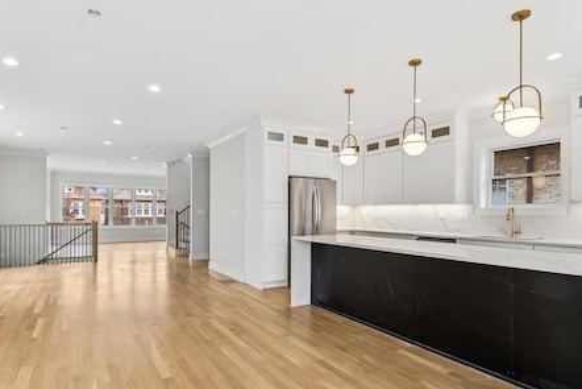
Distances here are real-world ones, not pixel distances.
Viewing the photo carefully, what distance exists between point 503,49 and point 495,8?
818 mm

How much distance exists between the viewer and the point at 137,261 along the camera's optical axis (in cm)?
892

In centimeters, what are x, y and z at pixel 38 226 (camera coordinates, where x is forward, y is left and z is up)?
(899, 634, -80)

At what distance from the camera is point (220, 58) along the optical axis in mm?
3633

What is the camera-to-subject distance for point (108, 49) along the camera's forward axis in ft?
11.2

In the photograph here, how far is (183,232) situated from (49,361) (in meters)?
8.30

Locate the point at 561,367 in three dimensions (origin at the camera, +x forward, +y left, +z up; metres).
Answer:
(2.40, -1.77, -1.13)

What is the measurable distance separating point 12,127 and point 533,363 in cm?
820

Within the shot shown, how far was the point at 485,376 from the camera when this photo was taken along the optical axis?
276cm

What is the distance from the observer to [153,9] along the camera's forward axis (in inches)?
109

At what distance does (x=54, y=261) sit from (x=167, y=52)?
906 centimetres

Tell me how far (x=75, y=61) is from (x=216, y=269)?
4976 millimetres

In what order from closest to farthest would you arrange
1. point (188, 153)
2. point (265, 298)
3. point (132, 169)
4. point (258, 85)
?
point (258, 85) < point (265, 298) < point (188, 153) < point (132, 169)

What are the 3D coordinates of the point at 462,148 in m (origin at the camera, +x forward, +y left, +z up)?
(5.61, -2.58, 0.69)

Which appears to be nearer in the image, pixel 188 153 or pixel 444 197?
pixel 444 197

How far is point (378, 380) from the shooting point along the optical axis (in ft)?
8.74

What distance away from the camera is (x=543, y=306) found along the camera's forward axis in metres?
2.50

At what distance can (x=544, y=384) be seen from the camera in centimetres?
248

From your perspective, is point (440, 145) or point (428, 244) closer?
point (428, 244)

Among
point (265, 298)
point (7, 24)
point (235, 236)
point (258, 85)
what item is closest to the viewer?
point (7, 24)

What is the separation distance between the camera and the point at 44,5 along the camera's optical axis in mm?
2677

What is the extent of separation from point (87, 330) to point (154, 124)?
371 cm

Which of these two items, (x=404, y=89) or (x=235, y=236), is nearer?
(x=404, y=89)
